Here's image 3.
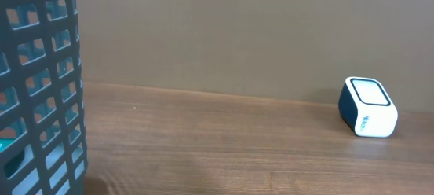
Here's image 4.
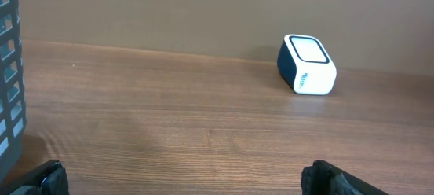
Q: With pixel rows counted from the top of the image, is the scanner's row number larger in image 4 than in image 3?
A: no
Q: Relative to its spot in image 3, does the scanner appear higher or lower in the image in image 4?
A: higher
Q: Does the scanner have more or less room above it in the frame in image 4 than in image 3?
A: less
